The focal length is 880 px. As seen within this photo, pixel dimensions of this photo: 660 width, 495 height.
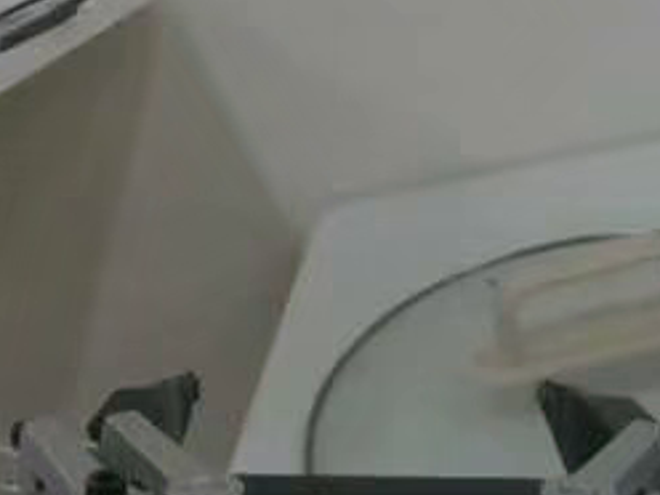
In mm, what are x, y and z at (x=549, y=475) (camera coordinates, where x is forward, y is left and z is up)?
(360, -89, -91)

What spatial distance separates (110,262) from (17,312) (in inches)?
4.29

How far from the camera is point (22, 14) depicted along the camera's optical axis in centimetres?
55.1

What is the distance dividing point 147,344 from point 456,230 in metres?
0.33

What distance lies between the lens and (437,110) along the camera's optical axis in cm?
65.5

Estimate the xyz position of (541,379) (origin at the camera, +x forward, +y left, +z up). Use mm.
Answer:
(382, -91, -56)

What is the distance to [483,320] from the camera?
47.3 centimetres

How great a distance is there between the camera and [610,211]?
0.55 metres

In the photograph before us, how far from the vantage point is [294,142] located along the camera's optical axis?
68.2 centimetres

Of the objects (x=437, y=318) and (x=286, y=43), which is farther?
(x=286, y=43)

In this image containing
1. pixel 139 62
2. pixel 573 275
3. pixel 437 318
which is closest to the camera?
pixel 573 275

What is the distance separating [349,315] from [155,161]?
0.848 feet

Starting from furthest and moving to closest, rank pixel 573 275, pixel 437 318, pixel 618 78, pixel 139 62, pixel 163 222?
pixel 163 222, pixel 139 62, pixel 618 78, pixel 437 318, pixel 573 275

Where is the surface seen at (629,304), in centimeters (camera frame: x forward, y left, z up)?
(39.2, -13.3, -2.5)

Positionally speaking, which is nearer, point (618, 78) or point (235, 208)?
point (618, 78)

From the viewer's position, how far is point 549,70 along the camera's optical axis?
629mm

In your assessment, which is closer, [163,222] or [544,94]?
[544,94]

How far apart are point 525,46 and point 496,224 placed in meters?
0.14

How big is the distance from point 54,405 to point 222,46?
38.8 centimetres

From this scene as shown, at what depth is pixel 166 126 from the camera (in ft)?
2.27

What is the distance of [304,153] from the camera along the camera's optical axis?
0.69 metres

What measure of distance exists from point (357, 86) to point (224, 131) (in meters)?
0.11

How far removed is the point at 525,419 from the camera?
1.293ft
